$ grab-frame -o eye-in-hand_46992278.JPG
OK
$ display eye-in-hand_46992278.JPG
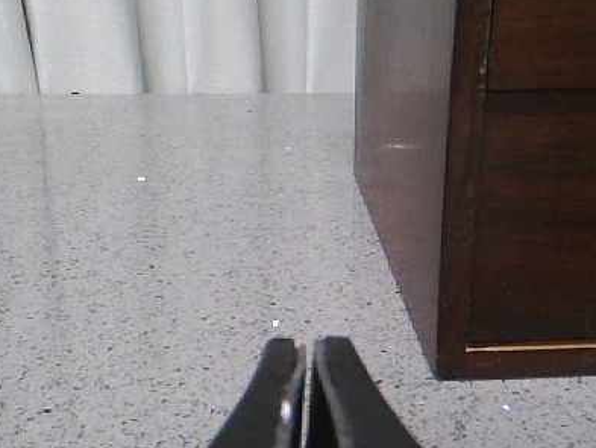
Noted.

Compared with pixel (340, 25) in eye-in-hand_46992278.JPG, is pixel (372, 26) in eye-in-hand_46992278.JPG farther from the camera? No.
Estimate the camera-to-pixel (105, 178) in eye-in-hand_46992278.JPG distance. 52.4 centimeters.
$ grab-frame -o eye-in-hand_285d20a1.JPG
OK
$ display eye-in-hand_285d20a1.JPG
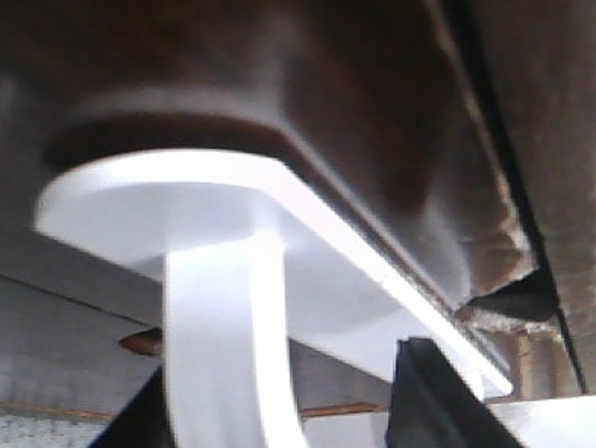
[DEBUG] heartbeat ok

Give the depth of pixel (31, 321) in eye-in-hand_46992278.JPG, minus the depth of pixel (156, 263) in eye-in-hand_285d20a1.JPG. 25.9 centimeters.
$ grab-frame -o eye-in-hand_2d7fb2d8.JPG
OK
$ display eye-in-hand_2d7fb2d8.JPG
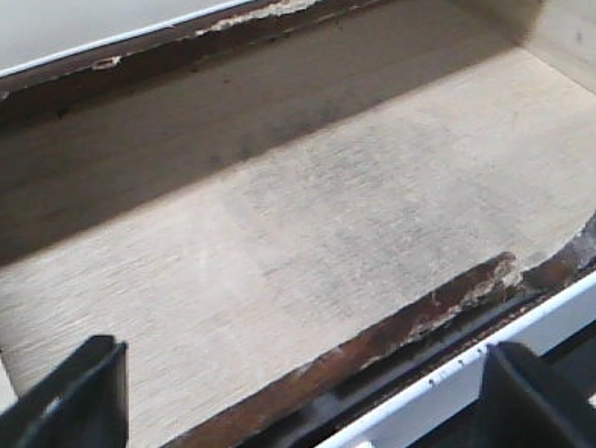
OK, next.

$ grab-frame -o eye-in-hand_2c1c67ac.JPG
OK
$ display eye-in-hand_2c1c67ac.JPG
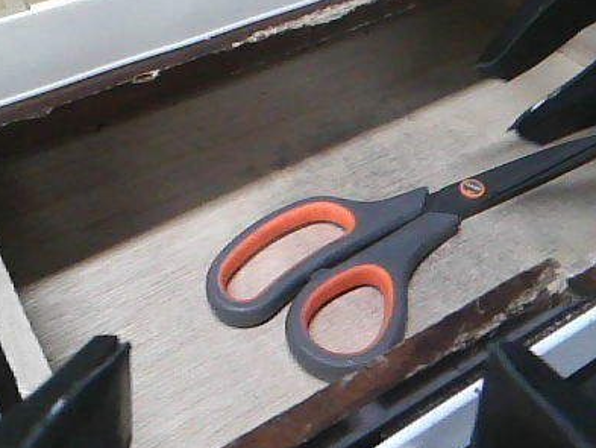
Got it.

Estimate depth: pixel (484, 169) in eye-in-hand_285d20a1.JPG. 8.5 centimeters.
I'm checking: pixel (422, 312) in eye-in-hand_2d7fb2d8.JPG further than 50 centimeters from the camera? No.
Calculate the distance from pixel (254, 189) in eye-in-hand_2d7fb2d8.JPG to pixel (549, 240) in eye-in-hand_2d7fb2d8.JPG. 12.8 centimeters.
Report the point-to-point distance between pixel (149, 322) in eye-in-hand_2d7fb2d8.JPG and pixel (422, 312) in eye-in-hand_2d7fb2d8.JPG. 12.4 centimeters.
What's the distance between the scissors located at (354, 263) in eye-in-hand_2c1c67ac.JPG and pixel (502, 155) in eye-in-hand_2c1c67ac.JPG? 10.5 centimeters.
